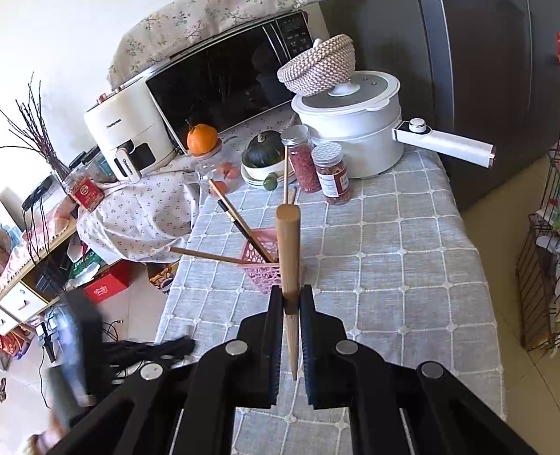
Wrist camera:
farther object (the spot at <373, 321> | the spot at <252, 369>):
The spot at <373, 321>.
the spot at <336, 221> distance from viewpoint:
53.4 centimetres.
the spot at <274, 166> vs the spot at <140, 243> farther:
The spot at <140, 243>.
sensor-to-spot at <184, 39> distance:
51.7 centimetres.
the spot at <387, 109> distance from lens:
45.9 centimetres.
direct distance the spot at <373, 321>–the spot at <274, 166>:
38.9 centimetres.
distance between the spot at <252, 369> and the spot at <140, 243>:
92.6 centimetres.
